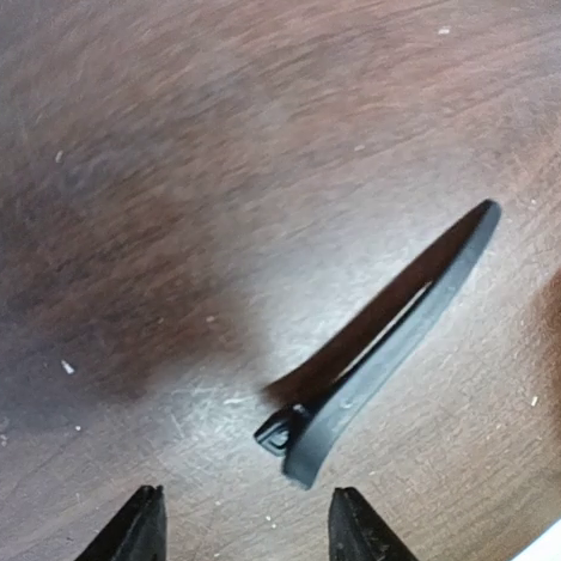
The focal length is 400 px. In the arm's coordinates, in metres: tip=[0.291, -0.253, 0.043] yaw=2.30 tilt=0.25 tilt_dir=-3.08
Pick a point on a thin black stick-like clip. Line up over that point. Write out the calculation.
Thin black stick-like clip: at (300, 433)
Where the gripper would land: (231, 436)
Error right in the picture ≈ 0.018 m
Error up in the picture ≈ 0.010 m
Picture right, in the arm's axes = (cos(yaw), sin(yaw)) = (cos(2.30), sin(2.30)) = (-0.666, 0.746)
Picture up, in the arm's axes = (-sin(yaw), cos(yaw)) = (-0.746, -0.666)
Move = error right × picture right + error up × picture up = 0.018 × (-0.666, 0.746) + 0.010 × (-0.746, -0.666) = (-0.019, 0.007) m
Target = tip + move = (0.291, -0.253) + (-0.019, 0.007) = (0.272, -0.246) m
Length of the move = √((-0.019)² + 0.007²) = 0.02025 m
Lined up to begin with (within 0.02 m)? 0.02025 ≥ 0.02, so no
